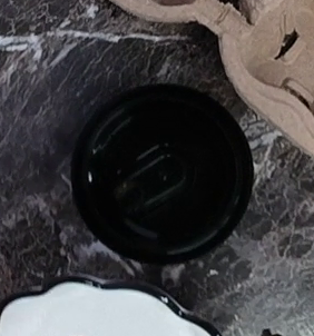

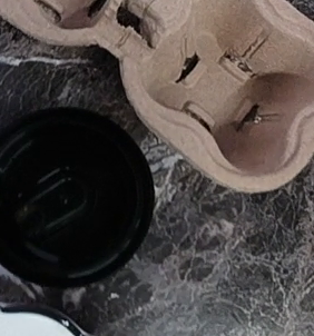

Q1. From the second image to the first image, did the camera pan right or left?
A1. left

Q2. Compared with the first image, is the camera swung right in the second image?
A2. yes

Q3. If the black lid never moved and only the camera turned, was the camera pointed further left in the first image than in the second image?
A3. yes

